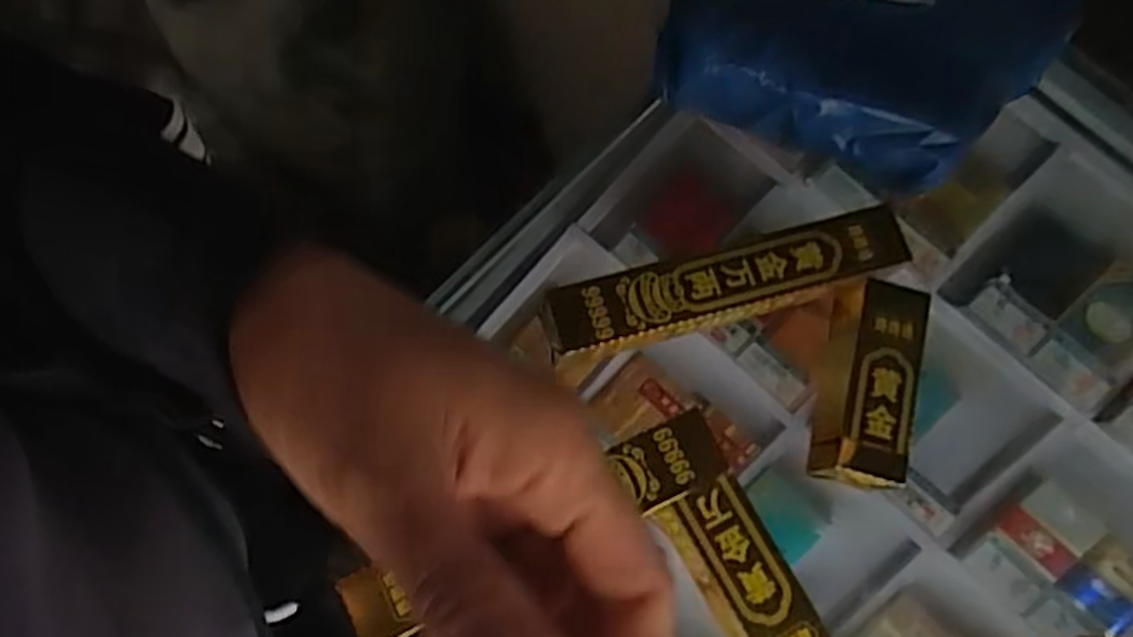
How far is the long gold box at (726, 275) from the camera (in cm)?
52.8
